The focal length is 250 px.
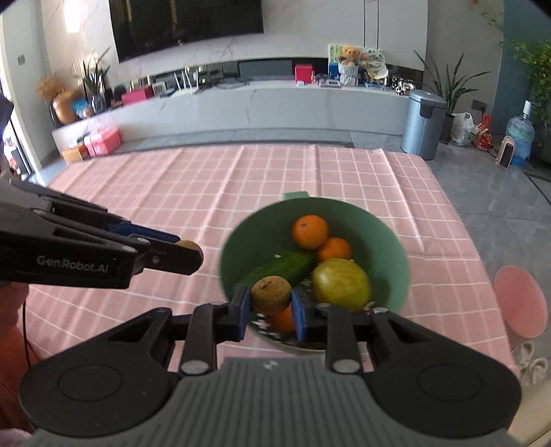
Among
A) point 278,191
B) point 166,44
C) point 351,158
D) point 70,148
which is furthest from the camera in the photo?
point 70,148

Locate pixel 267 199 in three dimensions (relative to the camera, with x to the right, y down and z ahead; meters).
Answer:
(-0.007, -0.059, 0.461)

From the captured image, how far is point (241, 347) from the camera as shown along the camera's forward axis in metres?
0.270

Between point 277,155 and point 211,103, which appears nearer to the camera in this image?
point 277,155

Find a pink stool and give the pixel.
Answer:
(520,303)

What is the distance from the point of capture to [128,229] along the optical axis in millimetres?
150

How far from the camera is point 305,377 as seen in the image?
0.051 metres

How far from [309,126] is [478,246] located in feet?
4.299

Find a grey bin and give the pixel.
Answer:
(424,124)

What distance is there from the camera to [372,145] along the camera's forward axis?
58.78 inches

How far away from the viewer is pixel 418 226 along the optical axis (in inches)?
15.17

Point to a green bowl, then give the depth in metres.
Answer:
(386,241), 0.277 metres

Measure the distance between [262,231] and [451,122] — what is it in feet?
6.373

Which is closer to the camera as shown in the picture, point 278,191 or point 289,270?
point 289,270

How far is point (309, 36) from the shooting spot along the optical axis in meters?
1.423

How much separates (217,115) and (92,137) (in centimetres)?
112.7

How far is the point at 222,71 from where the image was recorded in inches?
66.73

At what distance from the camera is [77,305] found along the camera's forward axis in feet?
1.009

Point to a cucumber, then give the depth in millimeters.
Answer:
[286, 266], 275 millimeters

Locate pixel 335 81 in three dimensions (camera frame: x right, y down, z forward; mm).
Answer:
(451, -1062, 1561)

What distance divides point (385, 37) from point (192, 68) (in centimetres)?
147.7

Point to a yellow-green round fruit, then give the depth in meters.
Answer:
(341, 284), 0.254 meters
